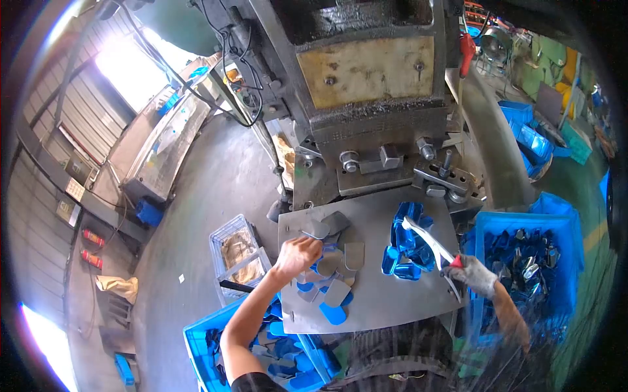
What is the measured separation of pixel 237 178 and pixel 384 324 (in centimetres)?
203.3

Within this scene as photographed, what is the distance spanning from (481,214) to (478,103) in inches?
57.81

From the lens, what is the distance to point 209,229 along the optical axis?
6.128ft

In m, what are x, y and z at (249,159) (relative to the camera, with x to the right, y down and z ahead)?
(-0.772, -0.499, 2.181)

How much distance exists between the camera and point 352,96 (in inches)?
10.95

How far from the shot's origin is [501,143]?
3.476ft

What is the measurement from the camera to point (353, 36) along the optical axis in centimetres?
19.3

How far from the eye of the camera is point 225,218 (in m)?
1.825

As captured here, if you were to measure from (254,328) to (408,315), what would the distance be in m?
0.338

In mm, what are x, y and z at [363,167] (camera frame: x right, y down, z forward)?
(123, -94, 523)

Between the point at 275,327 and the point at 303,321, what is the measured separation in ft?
0.538

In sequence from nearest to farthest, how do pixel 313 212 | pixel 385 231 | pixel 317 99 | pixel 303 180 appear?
pixel 317 99
pixel 385 231
pixel 313 212
pixel 303 180

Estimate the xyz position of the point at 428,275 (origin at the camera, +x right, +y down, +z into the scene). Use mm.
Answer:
(260, 169, 396)

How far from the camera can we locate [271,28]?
180mm

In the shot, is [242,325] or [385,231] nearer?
[242,325]

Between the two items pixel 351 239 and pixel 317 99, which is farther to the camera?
pixel 351 239

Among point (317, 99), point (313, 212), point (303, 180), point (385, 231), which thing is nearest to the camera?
point (317, 99)

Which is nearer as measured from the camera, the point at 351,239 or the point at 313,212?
the point at 351,239

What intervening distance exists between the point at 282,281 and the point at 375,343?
38.8 centimetres

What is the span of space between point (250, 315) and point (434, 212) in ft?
1.601

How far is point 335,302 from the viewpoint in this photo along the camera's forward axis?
434mm

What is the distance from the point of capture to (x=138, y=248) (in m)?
2.022

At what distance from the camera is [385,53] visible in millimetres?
210
